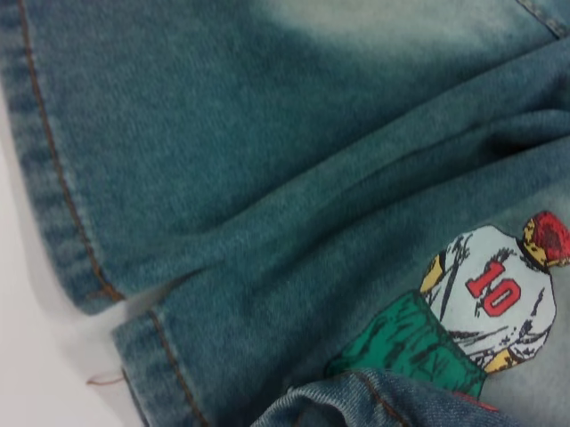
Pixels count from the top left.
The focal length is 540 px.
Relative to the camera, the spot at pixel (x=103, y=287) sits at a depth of 20 centimeters.
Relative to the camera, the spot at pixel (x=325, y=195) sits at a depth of 23 centimeters.
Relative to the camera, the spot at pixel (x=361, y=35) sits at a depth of 27 centimeters.
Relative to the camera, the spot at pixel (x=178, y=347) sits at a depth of 20 centimeters.
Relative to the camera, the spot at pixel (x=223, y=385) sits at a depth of 20 centimeters.
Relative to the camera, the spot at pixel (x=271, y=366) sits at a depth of 20 centimeters.
